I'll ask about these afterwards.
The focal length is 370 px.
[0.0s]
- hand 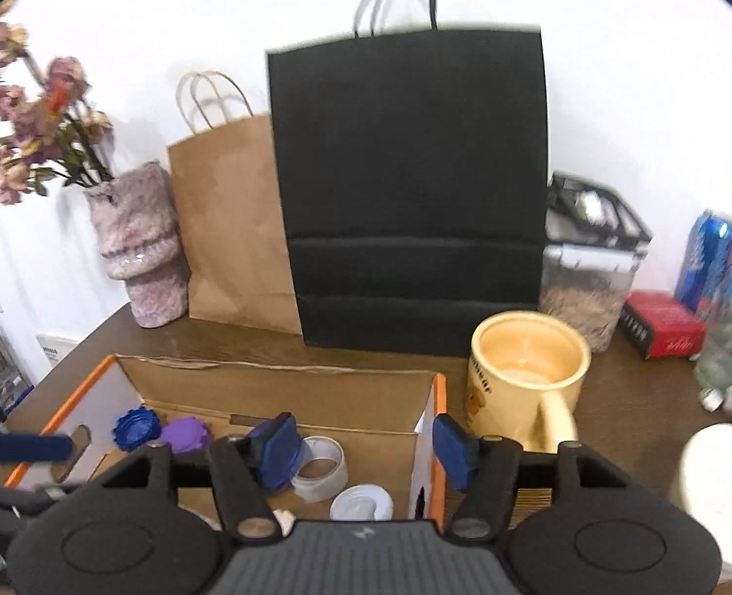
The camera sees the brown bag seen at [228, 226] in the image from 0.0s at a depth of 427 millimetres.
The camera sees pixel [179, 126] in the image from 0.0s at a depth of 442 millimetres.
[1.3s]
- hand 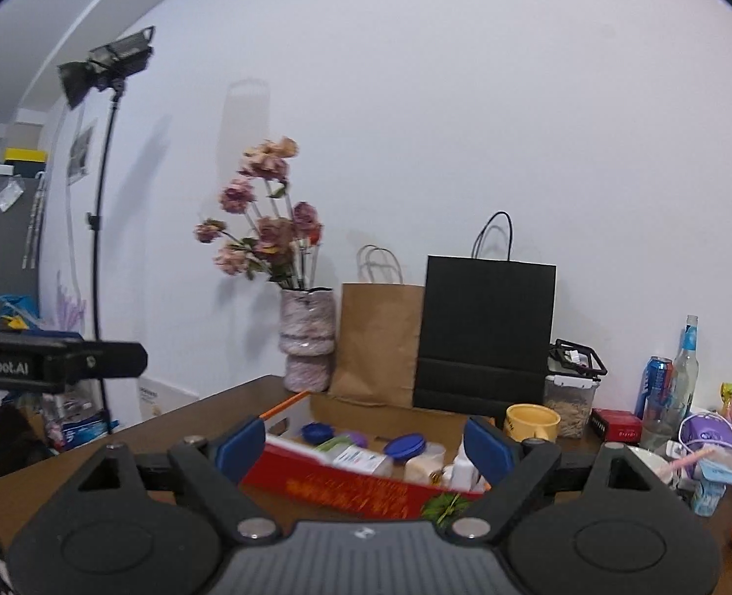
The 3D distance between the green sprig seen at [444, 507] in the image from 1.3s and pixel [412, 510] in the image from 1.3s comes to 37 millimetres.
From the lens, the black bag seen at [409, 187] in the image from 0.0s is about 312 millimetres away.
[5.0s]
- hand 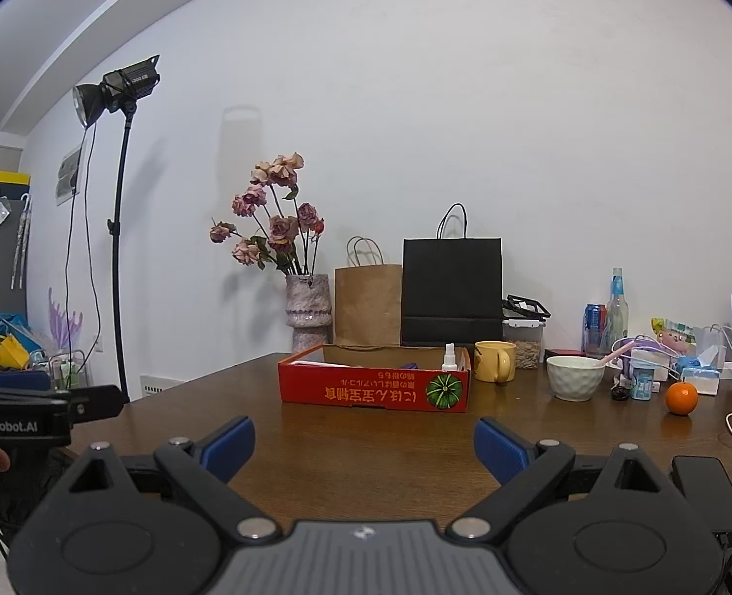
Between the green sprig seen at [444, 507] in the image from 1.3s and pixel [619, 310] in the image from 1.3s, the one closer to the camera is the green sprig seen at [444, 507] in the image from 1.3s.
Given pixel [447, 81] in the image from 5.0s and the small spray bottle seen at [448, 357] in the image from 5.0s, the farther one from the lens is pixel [447, 81] in the image from 5.0s.
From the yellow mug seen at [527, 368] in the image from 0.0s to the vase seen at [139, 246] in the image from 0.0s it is 494 millimetres.
